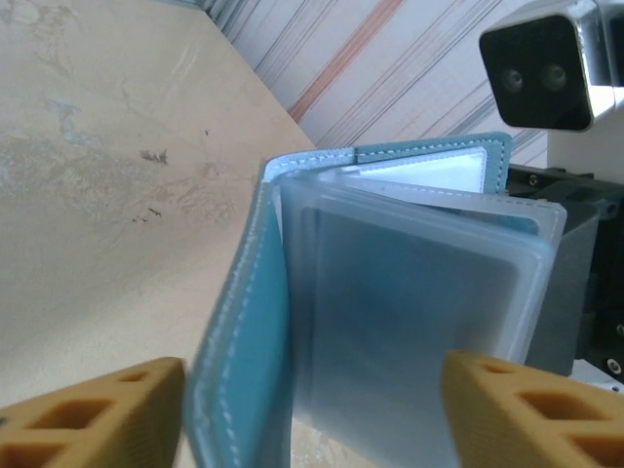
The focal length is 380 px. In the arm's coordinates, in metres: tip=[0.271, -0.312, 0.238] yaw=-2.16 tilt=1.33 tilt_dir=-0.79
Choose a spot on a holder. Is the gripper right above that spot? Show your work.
Holder: at (409, 322)
Where the gripper would land: below the picture
Error right in the picture ≈ 0.017 m
Error up in the picture ≈ 0.012 m
Picture right, in the arm's axes = (cos(yaw), sin(yaw)) = (cos(-2.16), sin(-2.16)) = (-0.556, -0.831)
Picture up, in the arm's axes = (-sin(yaw), cos(yaw)) = (0.831, -0.556)
Move = error right * picture right + error up * picture up = 0.017 * (-0.556, -0.831) + 0.012 * (0.831, -0.556) = (0.001, -0.021) m
Goal = tip + move = (0.271, -0.312) + (0.001, -0.021) = (0.272, -0.333) m
Length of the move = sqrt(0.001^2 + (-0.021)^2) = 0.021 m
Lined up (within 0.02 m)? 0.021 >= 0.02, so no
